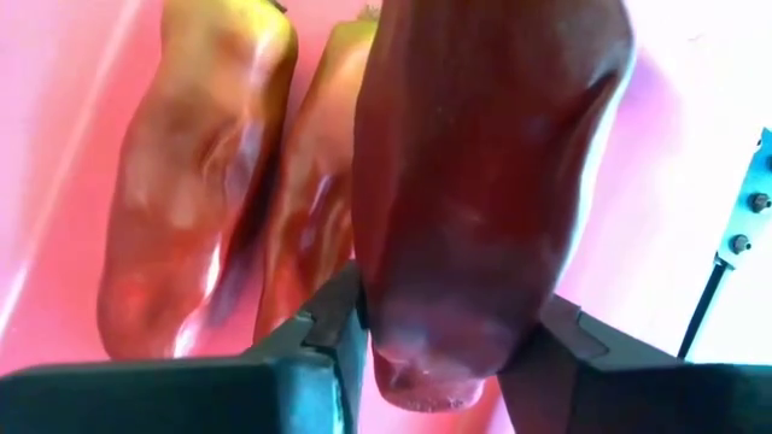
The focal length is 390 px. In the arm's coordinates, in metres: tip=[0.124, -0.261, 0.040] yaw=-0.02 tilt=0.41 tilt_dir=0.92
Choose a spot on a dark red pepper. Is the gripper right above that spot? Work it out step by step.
Dark red pepper: pixel (475, 181)
Going straight down, the gripper lands at: (423, 283)
Error right in the image ≈ -0.007 m (as if seen from straight overhead; perspective puts the point's pixel right of the landing spot)
Error up in the image ≈ 0.025 m
Image right, in the arm's axes = (cos(yaw), sin(yaw)) = (cos(-0.02), sin(-0.02)) = (1.000, -0.020)
Image up, in the arm's axes = (-sin(yaw), cos(yaw)) = (0.020, 1.000)
Move = error right × image right + error up × image up = -0.007 × (1.000, -0.020) + 0.025 × (0.020, 1.000) = (-0.007, 0.025) m
Goal = tip + move = (0.124, -0.261) + (-0.007, 0.025) = (0.117, -0.236) m
Distance to move = √((-0.007)² + 0.025²) = 0.026 m
Lined up (within 0.02 m)? 0.026 ≥ 0.02, so no
